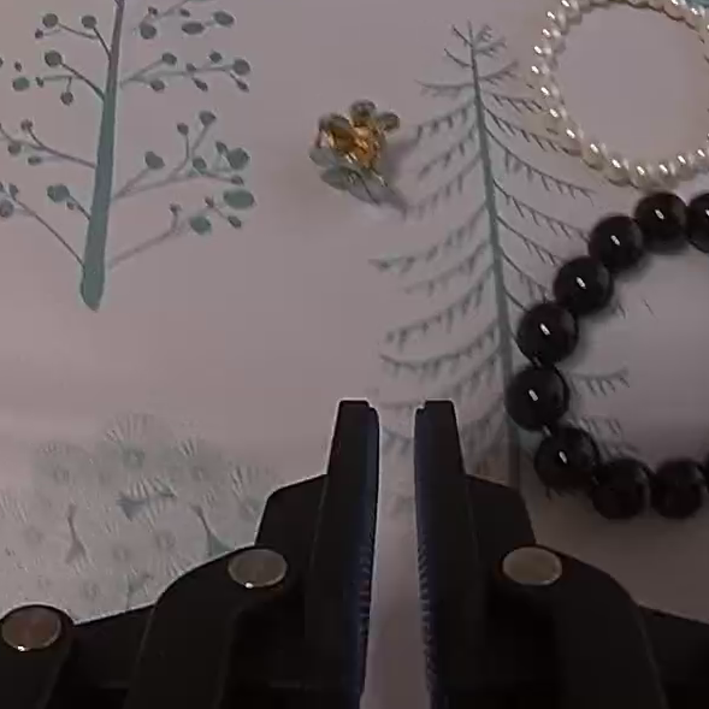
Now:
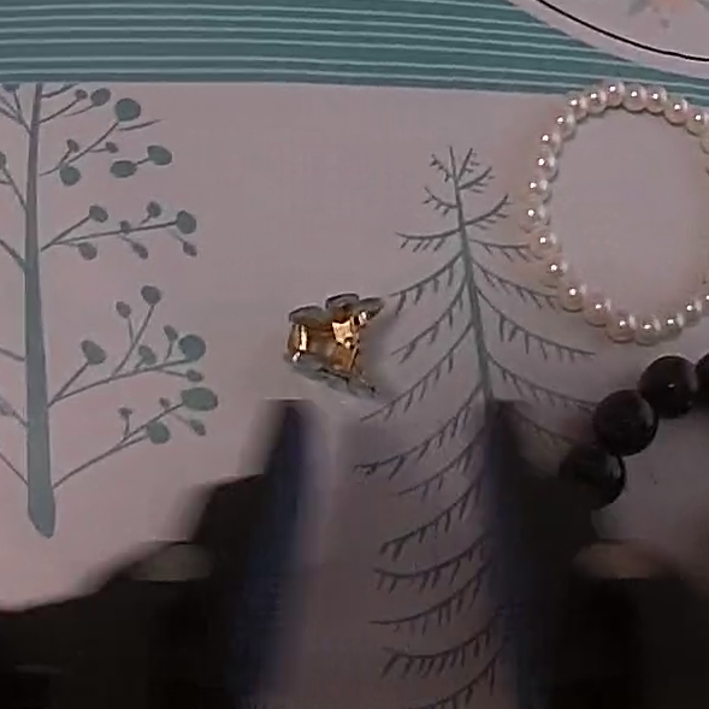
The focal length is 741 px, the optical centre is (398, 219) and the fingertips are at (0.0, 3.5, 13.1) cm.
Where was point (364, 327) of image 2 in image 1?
[382, 140]
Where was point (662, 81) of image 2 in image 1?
out of view
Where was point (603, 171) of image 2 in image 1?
[605, 48]
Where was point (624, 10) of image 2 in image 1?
out of view
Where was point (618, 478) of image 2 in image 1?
[609, 290]
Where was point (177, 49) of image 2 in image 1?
out of view
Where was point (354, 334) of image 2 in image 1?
[371, 139]
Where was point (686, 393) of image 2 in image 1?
[676, 226]
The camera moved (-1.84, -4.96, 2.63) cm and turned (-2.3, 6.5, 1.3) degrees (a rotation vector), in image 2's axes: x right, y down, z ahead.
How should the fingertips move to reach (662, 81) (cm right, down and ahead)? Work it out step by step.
Match in image 1: out of view, so can't triangulate
Estimated depth ~ 21.5 cm
Right of the camera ~ 8.1 cm
Down from the camera ~ -4.3 cm
From the fingertips = (right, down, depth) - fingertips = (8.1, -4.3, 21.5) - (0.0, 3.5, 13.1) = (8.1, -7.8, 8.4) cm
Between the fingers? no
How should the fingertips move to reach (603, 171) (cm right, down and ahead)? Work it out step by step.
Match in image 1: (605, 48)
Lens distortion: small
With the camera's turn undone = (605, 48) rotated by (2.3, -6.5, -1.3) degrees = (514, 17)
Parallax in y = 17 - 171 = -154 px
Pixels from centre = 17 - 219 = -202 px
Depth = (focal length * move down - pixels from centre * move ahead) / parallax = (741 * (-4.96) - (-202) * 2.63) / (-154) = (-3675.36 - (-531.26)) / (-154) = -3144.1 / (-154) = 20.4 cm
Right of the camera = (x - centre x) * depth / focal length = (603 - 398) * 20.4 / 741 = 5.6 cm
Down from the camera = (y - centre y) * depth / focal length = (171 - 219) * 20.4 / 741 = -1.3 cm
From the fingertips = (right, down, depth) - fingertips = (5.6, -1.3, 20.4) - (0.0, 3.5, 13.1) = (5.6, -4.8, 7.3) cm
Between the fingers? no
